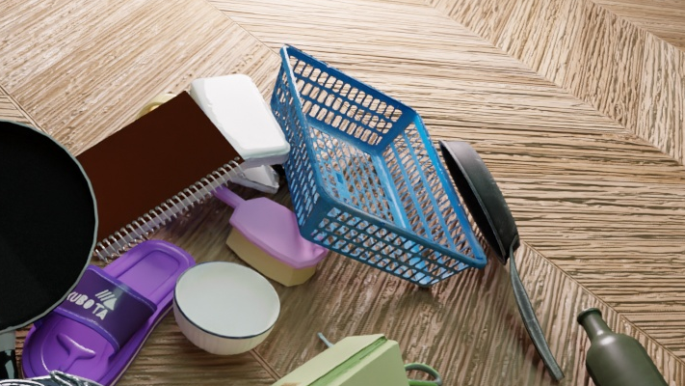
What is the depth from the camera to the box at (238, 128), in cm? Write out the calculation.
Edge pixels: (218, 76), (274, 192)
Actual size across the line of sight ≈ 17.4 cm
Size in the image = √((274 − 218)² + (192 − 76)²) = 129 px
Focal length ≈ 880 px
Depth = focal length × actual size / size in the image = 880 × 17.4 / 129 = 118.7 cm
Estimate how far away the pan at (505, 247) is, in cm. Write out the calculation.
Edge pixels: (446, 141), (563, 377)
Actual size across the line of sight ≈ 34.0 cm
Size in the image = √((563 − 446)² + (377 − 141)²) = 263 px
Depth = focal length × actual size / size in the image = 880 × 34.0 / 263 = 113.8 cm
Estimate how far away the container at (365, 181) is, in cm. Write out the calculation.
Edge pixels: (302, 52), (412, 282)
Actual size across the line of sight ≈ 34.6 cm
Size in the image = √((412 − 302)² + (282 − 52)²) = 255 px
Depth = focal length × actual size / size in the image = 880 × 34.6 / 255 = 119.4 cm
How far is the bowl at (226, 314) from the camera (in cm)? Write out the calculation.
Edge pixels: (173, 308), (280, 308)
Actual size across the line of sight ≈ 11.9 cm
Size in the image = 280 − 173 = 107 px
Depth = focal length × actual size / size in the image = 880 × 11.9 / 107 = 97.9 cm
